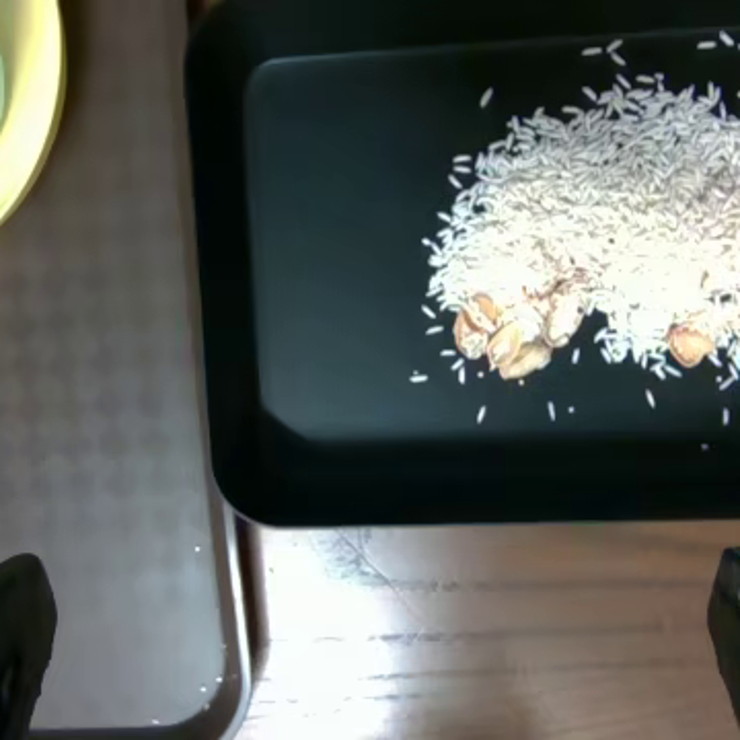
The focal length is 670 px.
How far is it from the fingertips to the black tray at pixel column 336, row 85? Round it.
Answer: I estimate 0.22m.
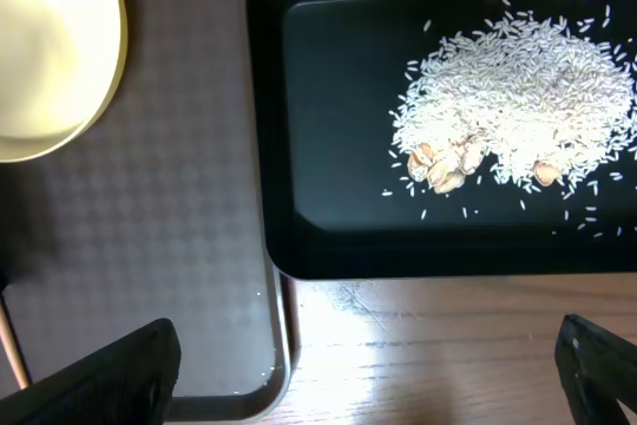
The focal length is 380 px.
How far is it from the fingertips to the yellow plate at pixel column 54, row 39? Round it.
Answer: I estimate 0.31m.
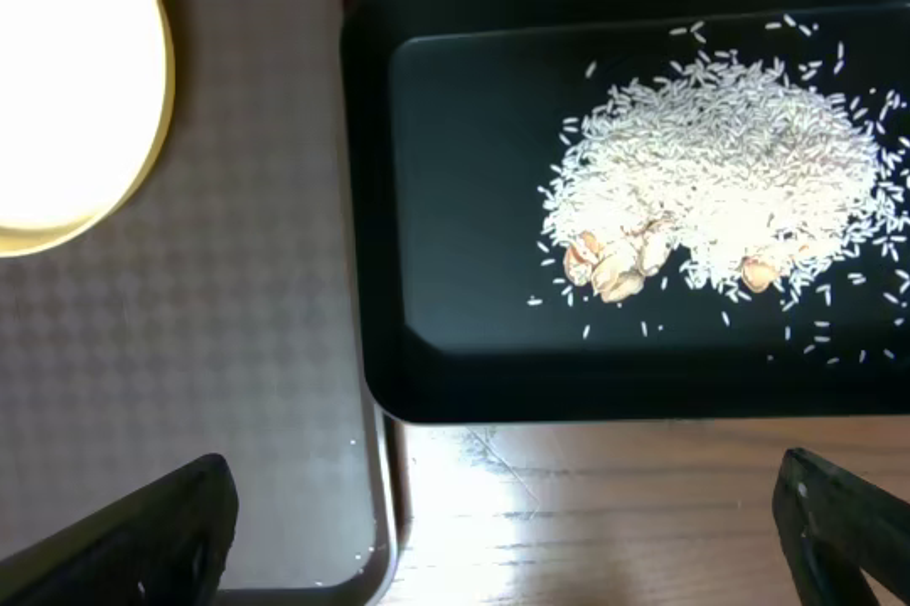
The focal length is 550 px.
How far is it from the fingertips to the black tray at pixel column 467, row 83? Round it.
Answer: I estimate 0.21m.
